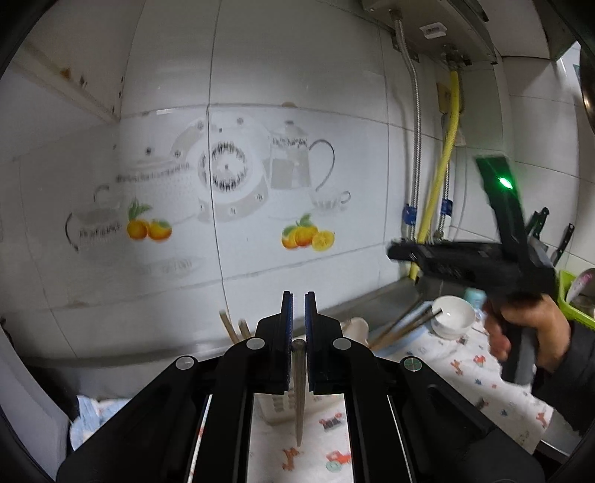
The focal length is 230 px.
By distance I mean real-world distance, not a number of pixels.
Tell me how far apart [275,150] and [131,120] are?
20.9cm

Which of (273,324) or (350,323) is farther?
(350,323)

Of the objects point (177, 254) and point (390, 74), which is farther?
point (390, 74)

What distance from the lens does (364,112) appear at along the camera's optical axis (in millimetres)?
355

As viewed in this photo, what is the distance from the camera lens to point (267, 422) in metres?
0.288

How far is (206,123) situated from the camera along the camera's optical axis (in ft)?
0.828

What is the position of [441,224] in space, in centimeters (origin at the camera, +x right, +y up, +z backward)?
(36.0, 4.1, -49.8)

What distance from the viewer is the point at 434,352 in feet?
1.343

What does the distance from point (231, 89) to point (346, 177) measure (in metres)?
0.232

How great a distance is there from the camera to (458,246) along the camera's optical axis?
207mm

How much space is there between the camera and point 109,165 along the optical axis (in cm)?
20.4

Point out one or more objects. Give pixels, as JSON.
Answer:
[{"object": "chopstick", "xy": [298, 390]}]

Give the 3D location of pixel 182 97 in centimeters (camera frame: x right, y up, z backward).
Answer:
(-15.1, 18.4, -22.5)

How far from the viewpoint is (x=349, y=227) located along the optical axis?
40.9 centimetres

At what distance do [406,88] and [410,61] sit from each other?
0.110 metres

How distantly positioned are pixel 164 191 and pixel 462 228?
0.732 metres

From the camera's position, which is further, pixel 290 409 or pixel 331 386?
pixel 290 409

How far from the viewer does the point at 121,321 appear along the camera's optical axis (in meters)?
0.259
